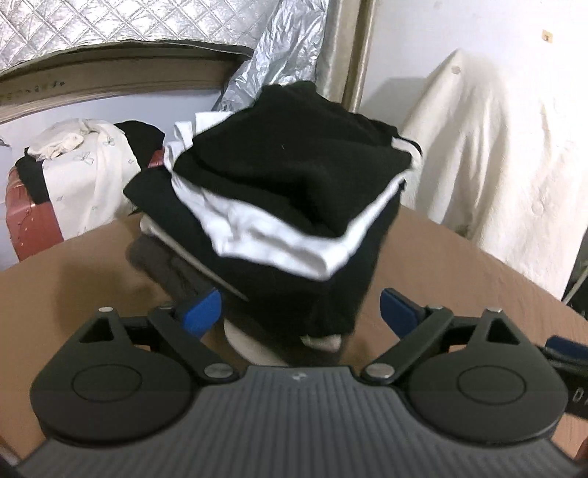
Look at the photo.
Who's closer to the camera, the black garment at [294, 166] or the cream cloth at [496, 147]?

the black garment

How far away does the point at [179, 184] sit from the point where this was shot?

about 25cm

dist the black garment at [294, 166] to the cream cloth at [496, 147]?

about 88cm

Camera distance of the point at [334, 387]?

about 6cm

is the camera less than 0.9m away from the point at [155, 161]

yes

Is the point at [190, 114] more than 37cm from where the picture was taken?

yes

